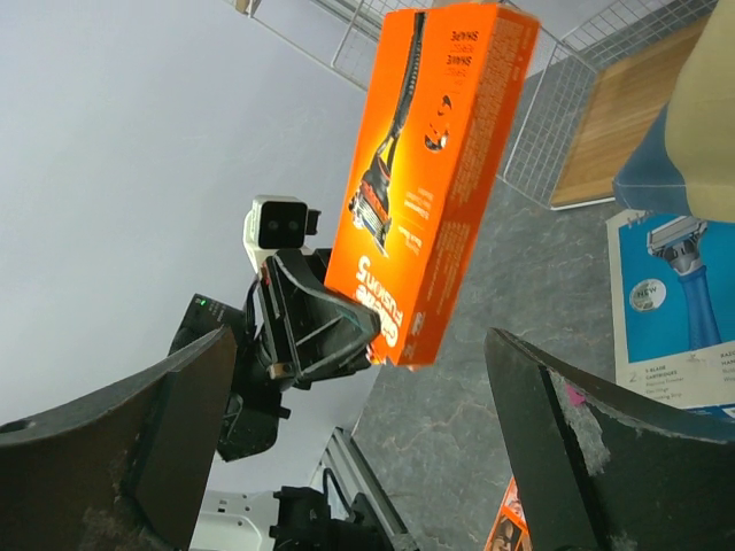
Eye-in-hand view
What is the depth value of point (699, 264)? 323mm
What is the depth value of point (265, 401)? 415mm
What is the depth value of point (701, 332)? 302mm
What is the depth value of point (704, 369)? 289mm
What is the depth value of point (32, 301)? 725mm
What is the depth value of point (187, 95)? 760mm
Work out how far point (635, 402) is from the camera's viewpoint. 85mm
How far are point (635, 402) and point (699, 264) from each other? 308mm
